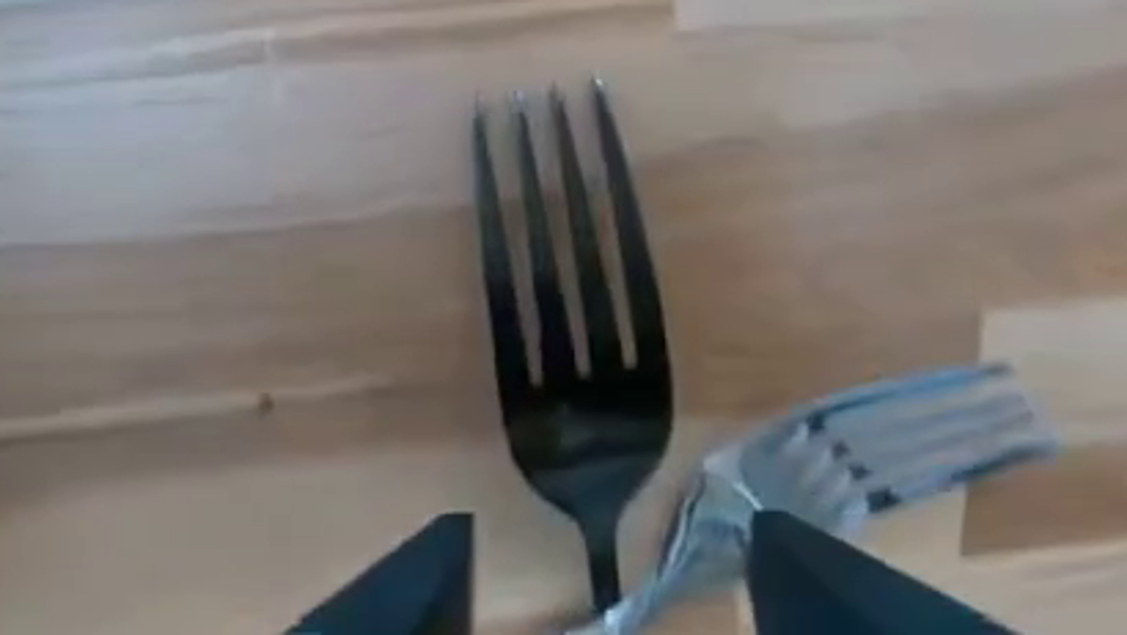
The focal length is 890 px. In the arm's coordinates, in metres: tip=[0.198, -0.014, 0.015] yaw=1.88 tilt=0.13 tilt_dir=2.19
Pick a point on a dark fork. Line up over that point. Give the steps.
Dark fork: at (584, 416)
Where the gripper would land: (586, 475)
Offset right in the picture ≈ 0.000 m
Offset up in the picture ≈ 0.009 m
Picture right, in the arm's axes = (cos(yaw), sin(yaw)) = (cos(1.88), sin(1.88)) = (-0.304, 0.953)
Picture up, in the arm's axes = (-sin(yaw), cos(yaw)) = (-0.953, -0.304)
Move = offset right * picture right + offset up * picture up = 0.000 * (-0.304, 0.953) + 0.009 * (-0.953, -0.304) = (-0.009, -0.003) m
New position = tip + move = (0.198, -0.014) + (-0.009, -0.003) = (0.189, -0.017) m
Distance to move = sqrt((-0.009)^2 + (-0.003)^2) = 0.009 m
Lined up before the move (within 0.02 m)? 0.009 < 0.02, so yes
